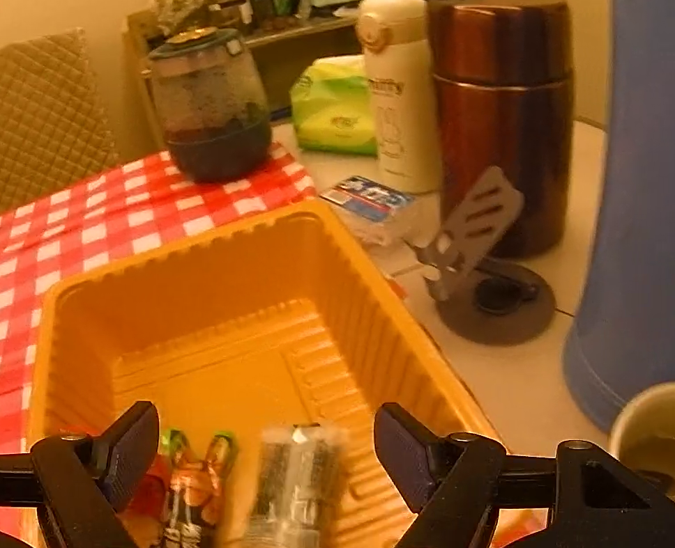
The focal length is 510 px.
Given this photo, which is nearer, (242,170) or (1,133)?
(242,170)

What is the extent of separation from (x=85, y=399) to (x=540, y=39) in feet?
1.26

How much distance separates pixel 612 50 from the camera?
205 millimetres

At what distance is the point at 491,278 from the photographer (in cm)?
37.6

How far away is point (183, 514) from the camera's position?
232 millimetres

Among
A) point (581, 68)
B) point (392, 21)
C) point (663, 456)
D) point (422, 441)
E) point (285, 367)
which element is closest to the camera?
point (422, 441)

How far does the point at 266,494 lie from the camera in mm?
243

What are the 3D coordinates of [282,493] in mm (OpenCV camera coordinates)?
(-25, 108, 241)

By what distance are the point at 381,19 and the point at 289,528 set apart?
1.261 ft

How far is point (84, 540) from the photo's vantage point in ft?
0.19

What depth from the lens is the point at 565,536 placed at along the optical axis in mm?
61

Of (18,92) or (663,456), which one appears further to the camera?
(18,92)

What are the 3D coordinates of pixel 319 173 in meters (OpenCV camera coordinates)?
(-0.019, -0.110, 0.565)

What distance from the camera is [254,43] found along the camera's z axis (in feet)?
3.41

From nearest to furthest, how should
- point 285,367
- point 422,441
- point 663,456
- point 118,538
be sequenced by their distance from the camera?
1. point 118,538
2. point 422,441
3. point 663,456
4. point 285,367

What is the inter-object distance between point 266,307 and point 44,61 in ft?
3.38

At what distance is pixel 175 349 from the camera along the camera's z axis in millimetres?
367

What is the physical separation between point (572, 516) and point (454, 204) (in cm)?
36.7

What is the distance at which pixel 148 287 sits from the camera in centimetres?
35.7

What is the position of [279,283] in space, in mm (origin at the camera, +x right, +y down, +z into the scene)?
(-43, 7, 387)

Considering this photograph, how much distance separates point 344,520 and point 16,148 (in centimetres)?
121.1

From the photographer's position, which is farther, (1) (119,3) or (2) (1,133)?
(1) (119,3)

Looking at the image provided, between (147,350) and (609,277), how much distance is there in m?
0.31
